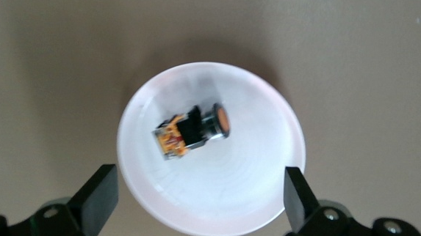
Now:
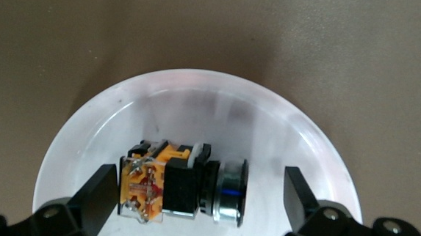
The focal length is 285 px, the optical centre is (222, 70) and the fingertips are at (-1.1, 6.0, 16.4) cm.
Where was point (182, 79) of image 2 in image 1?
[165, 78]
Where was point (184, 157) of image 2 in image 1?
[184, 116]
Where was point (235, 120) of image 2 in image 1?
[204, 86]
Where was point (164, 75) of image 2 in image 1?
[154, 81]
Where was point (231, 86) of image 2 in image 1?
[191, 69]
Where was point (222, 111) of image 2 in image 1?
[194, 84]
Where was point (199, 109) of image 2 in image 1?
[183, 89]
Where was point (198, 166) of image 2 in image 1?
[191, 116]
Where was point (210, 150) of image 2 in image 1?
[197, 107]
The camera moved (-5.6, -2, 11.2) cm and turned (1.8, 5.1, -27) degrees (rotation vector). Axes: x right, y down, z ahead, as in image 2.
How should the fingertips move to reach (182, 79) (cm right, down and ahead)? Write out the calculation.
Same point in image 1: (165, 78)
Lens distortion: small
Without the rotation = (165, 78) rotated by (-1.8, -5.1, 27) degrees = (140, 54)
Parallax in x = 140 - 182 = -42 px
Pixels from centre = 140 - 222 = -82 px
Depth = (focal length × move right - pixels from centre × move ahead) / parallax = (285 × (-5.6) - (-82) × 11.2) / (-42) = (-1596 - (-918.4)) / (-42) = -677.6 / (-42) = 16.1 cm
Right of the camera = (x - centre x) × depth / focal length = (182 - 222) × 16.1 / 285 = -2.3 cm
Down from the camera = (y - centre y) × depth / focal length = (79 - 70) × 16.1 / 285 = 0.5 cm
Offset = (right, down, depth) - fingertips = (-2.3, 0.5, 16.1) - (-1.1, 6.0, 16.4) = (-1.2, -5.5, -0.3) cm
Between the fingers? no
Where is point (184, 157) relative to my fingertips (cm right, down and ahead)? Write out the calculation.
Same point in image 1: (184, 116)
Lens distortion: small
Without the rotation = (184, 116) rotated by (-1.8, -5.1, 27) degrees = (139, 97)
Parallax in y = 97 - 157 = -60 px
Pixels from centre = 97 - 70 = 27 px
Depth = (focal length × move down - pixels from centre × move ahead) / parallax = (285 × (-2) - 27 × 11.2) / (-60) = (-570 - 302.4) / (-60) = -872.4 / (-60) = 14.5 cm
Right of the camera = (x - centre x) × depth / focal length = (184 - 222) × 14.5 / 285 = -1.9 cm
Down from the camera = (y - centre y) × depth / focal length = (157 - 70) × 14.5 / 285 = 4.4 cm
Offset = (right, down, depth) - fingertips = (-1.9, 4.4, 14.5) - (-1.1, 6.0, 16.4) = (-0.8, -1.6, -1.9) cm
Between the fingers? maybe
